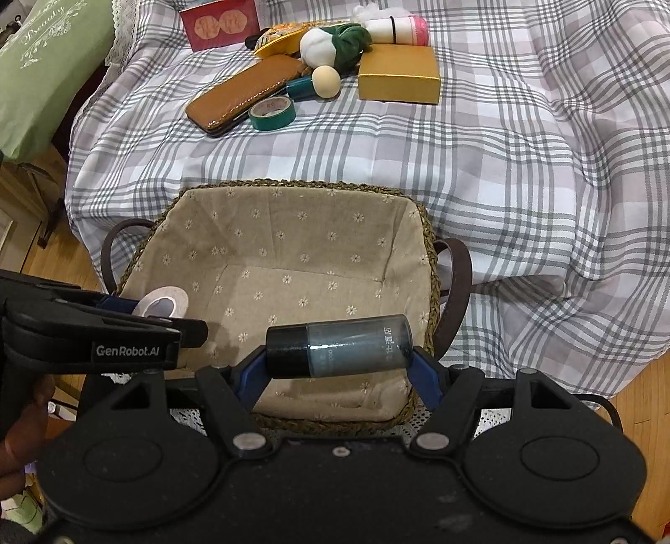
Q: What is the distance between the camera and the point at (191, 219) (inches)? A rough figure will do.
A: around 11 inches
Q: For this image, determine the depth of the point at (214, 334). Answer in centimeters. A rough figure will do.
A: around 27 centimeters
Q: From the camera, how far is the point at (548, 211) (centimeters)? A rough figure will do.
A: around 22 centimeters
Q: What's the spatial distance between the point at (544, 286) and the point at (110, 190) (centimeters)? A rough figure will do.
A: around 49 centimeters
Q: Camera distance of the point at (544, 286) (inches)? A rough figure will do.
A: around 9 inches
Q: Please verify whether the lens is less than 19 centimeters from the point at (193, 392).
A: yes
